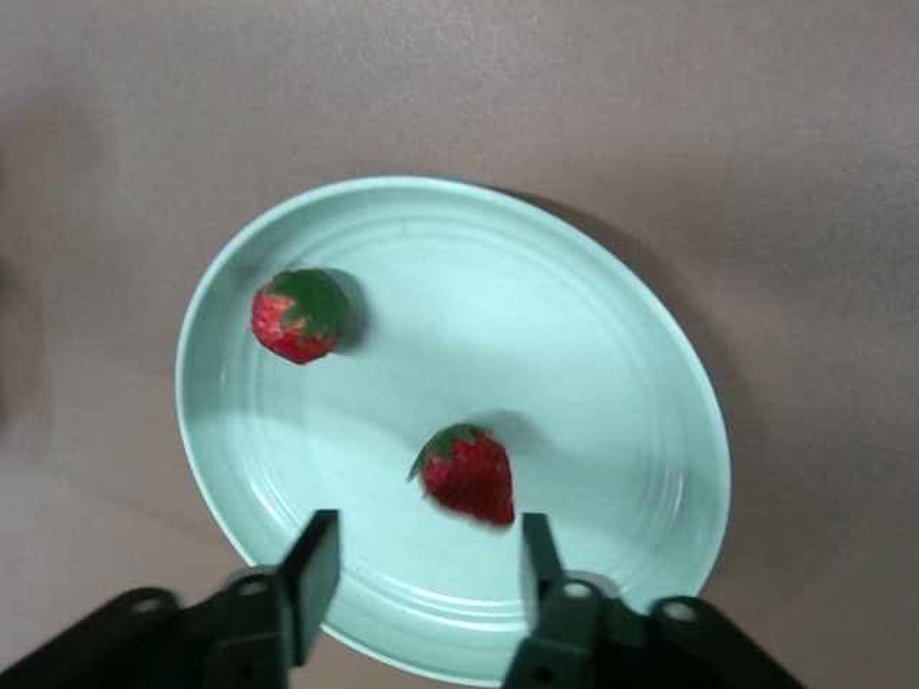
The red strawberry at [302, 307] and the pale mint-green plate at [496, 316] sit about 0.064 metres from each other.
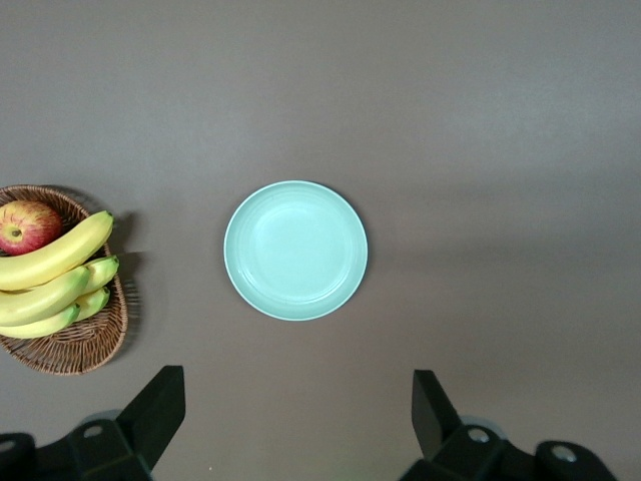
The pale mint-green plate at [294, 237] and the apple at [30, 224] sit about 0.336 metres from each other.
